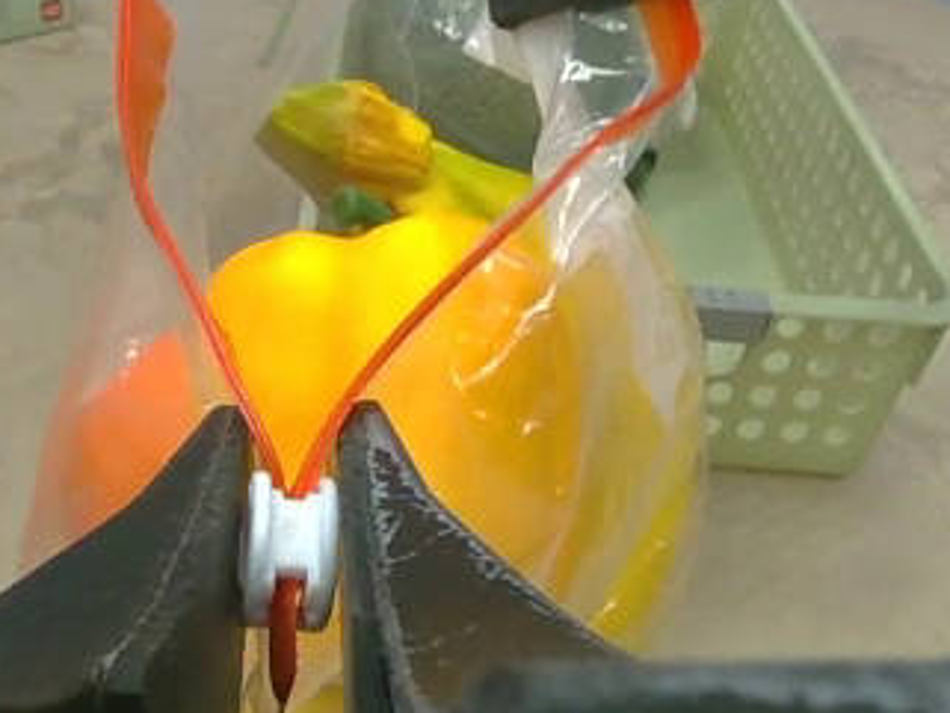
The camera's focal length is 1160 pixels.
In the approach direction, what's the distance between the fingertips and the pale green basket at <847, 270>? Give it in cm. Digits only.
19.5
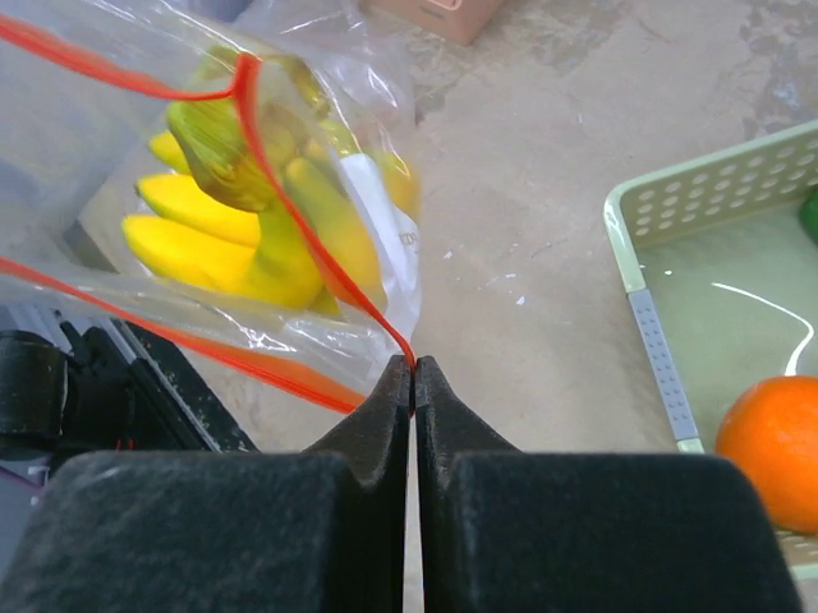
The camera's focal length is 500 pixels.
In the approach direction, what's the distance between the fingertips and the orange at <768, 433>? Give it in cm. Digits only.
2.6
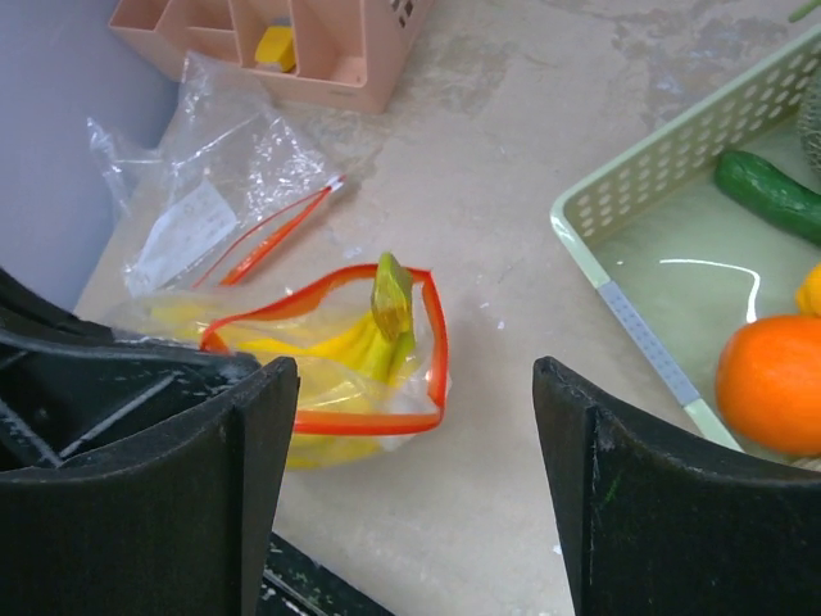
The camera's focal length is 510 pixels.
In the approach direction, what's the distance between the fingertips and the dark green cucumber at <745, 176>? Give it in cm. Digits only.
20.0
